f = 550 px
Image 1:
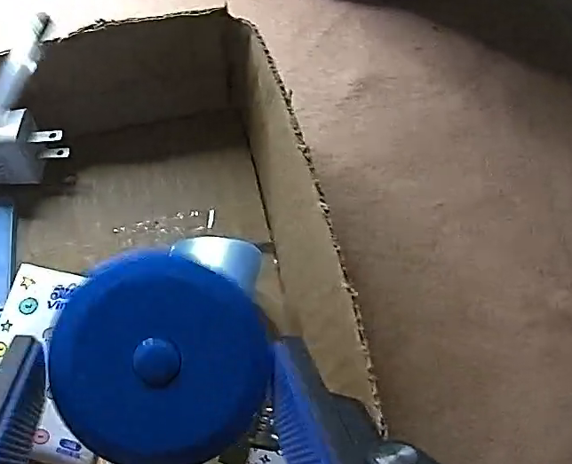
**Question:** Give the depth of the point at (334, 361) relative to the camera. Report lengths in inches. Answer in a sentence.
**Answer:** From the lens, the point at (334, 361) is about 7.1 inches away.

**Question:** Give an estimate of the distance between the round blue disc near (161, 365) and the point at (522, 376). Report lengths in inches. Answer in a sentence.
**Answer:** The distance from the round blue disc near (161, 365) to the point at (522, 376) is 7.1 inches.

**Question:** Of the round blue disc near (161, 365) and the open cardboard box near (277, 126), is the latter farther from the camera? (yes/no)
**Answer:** Yes

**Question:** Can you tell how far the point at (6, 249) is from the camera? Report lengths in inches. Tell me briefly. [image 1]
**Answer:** The point at (6, 249) sits 8.8 inches from the camera.

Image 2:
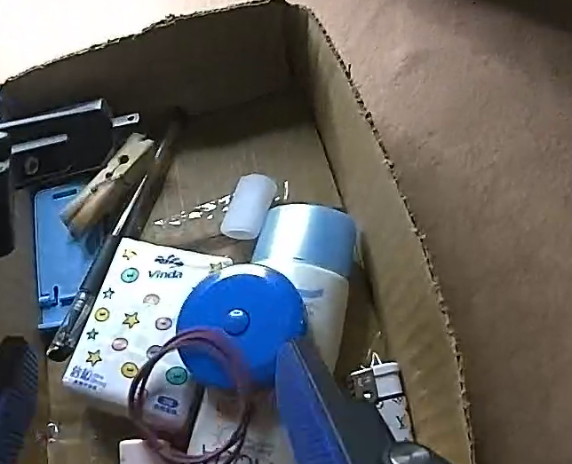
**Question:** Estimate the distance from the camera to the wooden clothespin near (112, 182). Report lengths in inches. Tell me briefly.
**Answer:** The wooden clothespin near (112, 182) sits 10.0 inches from the camera.

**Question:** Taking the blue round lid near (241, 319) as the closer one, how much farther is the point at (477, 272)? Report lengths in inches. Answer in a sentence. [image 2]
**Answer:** The difference in camera distance, the point at (477, 272) minus the blue round lid near (241, 319), is 2.1 inches.

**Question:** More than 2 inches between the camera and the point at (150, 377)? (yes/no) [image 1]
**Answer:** Yes

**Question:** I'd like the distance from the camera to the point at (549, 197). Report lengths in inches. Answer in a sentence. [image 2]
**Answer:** The point at (549, 197) has a depth from the camera of 10.2 inches.

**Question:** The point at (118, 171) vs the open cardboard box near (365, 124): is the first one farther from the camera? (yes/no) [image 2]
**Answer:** Yes

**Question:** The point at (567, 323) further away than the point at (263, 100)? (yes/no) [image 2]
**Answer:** No

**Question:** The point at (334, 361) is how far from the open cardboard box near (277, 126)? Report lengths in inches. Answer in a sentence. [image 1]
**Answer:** The estimated distance from the point at (334, 361) to the open cardboard box near (277, 126) is 3.6 inches.

